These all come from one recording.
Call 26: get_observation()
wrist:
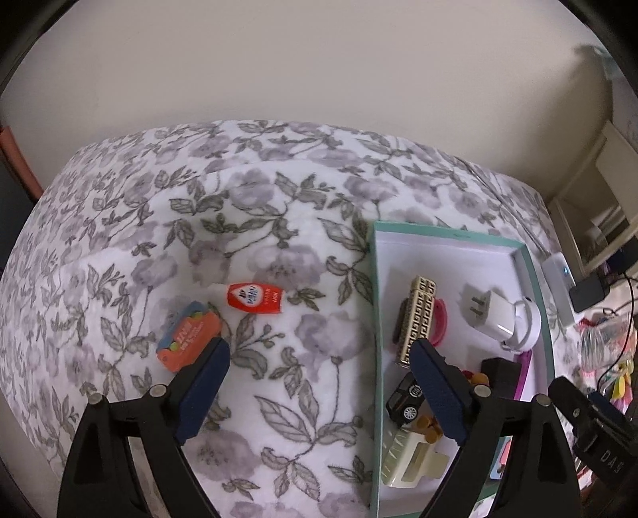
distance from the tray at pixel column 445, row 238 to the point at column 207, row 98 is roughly 47.4 cm
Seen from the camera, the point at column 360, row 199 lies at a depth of 28.6 cm.
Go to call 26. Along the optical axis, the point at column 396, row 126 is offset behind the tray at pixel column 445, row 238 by 10.4 cm.
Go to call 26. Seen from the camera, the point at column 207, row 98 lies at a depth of 34.5 cm.
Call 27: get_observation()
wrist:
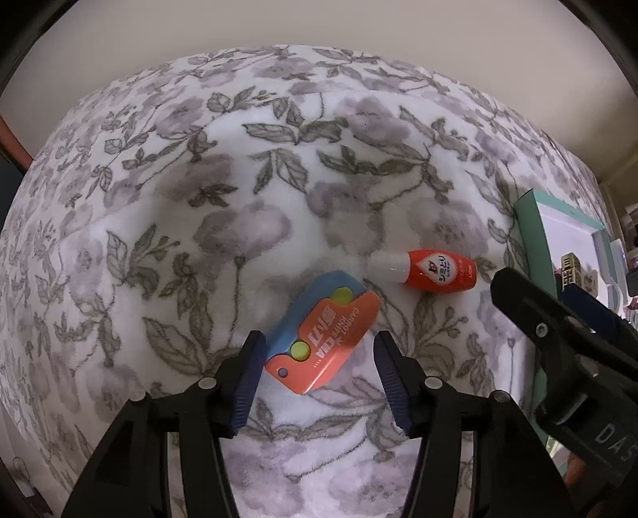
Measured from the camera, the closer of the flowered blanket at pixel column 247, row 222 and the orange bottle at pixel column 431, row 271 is the orange bottle.
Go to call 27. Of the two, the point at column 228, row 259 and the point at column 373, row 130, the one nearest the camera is the point at column 228, row 259.
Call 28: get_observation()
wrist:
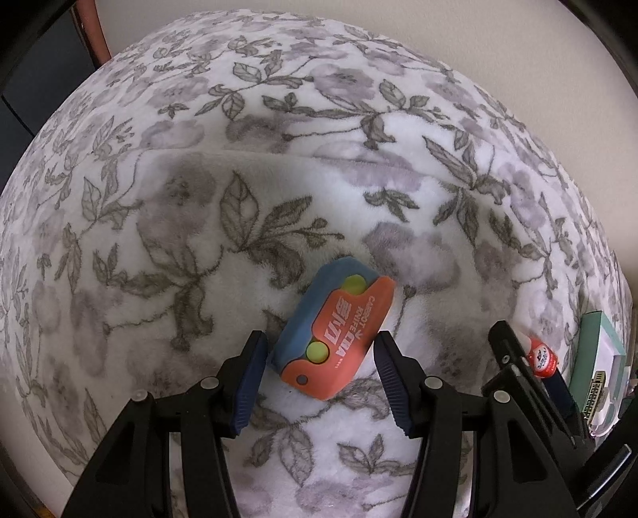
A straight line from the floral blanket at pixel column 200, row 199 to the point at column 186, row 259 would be 4.0 cm long.
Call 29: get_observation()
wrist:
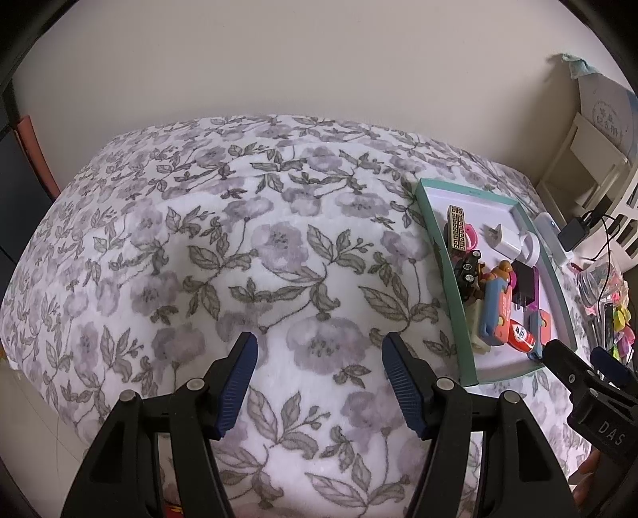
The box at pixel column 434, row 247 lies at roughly 28.6 cm from the camera.
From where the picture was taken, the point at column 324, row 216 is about 31.2 cm away.
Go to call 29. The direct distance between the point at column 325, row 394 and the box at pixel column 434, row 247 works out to 21.7 cm.
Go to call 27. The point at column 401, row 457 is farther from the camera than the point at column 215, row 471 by 8.0 cm.
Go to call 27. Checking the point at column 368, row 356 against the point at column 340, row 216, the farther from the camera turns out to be the point at column 340, row 216.
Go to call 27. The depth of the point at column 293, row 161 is 17.1 cm.
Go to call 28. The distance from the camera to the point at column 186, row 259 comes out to 13.0 cm.
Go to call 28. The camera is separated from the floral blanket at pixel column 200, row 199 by 13.8 cm.
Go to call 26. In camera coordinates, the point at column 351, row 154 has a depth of 33.2 cm.
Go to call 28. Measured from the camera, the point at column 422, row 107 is 18.1 cm away.
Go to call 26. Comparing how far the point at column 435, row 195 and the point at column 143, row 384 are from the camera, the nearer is the point at column 143, row 384.
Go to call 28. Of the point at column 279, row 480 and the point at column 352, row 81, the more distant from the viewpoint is the point at column 352, row 81.
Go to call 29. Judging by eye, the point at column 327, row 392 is 20.3 cm from the camera.
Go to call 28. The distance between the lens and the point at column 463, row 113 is 18.9 cm.
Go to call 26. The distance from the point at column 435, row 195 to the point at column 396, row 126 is 16.0 cm.
